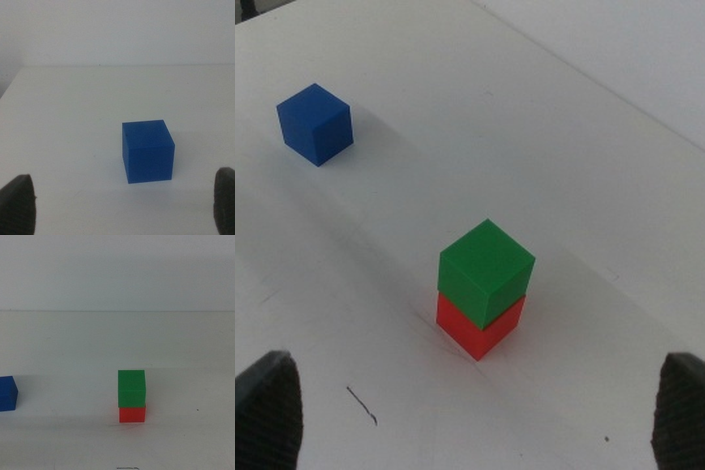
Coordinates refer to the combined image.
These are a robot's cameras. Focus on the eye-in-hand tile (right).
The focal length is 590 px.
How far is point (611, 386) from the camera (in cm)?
48.4
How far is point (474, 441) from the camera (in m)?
0.450
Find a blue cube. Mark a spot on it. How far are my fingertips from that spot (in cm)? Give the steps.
Where the fingertips would meet: at (483, 391), depth ~ 11.9 cm
Blue cube: at (315, 123), depth ~ 56.2 cm
Forward = object depth - fingertip depth = 56.2 - 11.9 = 44.3 cm
Right of the fingertips ~ -13.5 cm
Down from the fingertips ~ -13.6 cm
Total distance = sqrt(forward**2 + right**2 + down**2) = sqrt(44.3**2 + (-13.5)**2 + (-13.6)**2) = 48.3 cm
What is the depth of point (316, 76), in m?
0.672
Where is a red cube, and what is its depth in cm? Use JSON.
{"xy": [481, 329], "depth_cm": 44.6}
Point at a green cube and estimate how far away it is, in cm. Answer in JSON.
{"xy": [486, 269], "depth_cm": 41.3}
